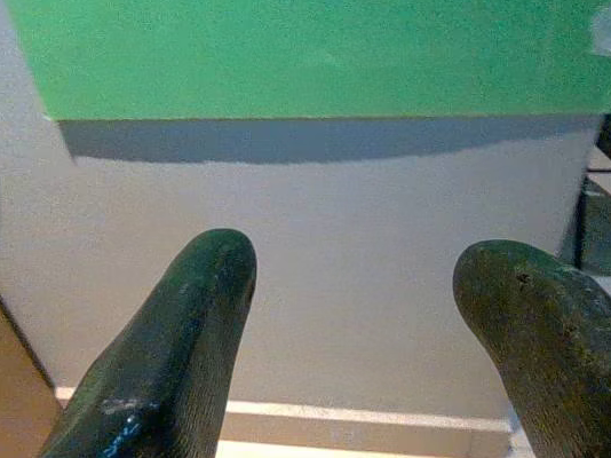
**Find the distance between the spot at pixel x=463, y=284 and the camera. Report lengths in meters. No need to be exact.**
~0.10 m

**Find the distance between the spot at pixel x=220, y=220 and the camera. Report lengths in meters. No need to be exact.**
~0.59 m

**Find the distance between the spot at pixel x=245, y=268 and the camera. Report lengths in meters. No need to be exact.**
~0.09 m

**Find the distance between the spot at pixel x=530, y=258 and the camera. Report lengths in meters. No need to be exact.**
~0.08 m

